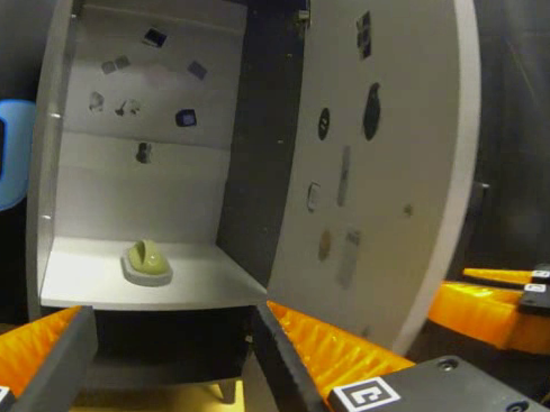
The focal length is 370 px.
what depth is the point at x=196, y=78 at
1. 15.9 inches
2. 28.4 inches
2. 28.4 inches
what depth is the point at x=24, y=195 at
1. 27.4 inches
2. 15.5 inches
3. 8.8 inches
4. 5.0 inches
1. 27.4 inches
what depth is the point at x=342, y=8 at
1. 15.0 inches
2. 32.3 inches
1. 15.0 inches
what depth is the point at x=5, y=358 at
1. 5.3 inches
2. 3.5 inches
2. 3.5 inches
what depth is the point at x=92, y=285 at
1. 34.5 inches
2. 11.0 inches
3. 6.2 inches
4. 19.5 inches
4. 19.5 inches
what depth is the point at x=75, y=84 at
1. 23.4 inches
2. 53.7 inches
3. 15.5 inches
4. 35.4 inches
1. 23.4 inches
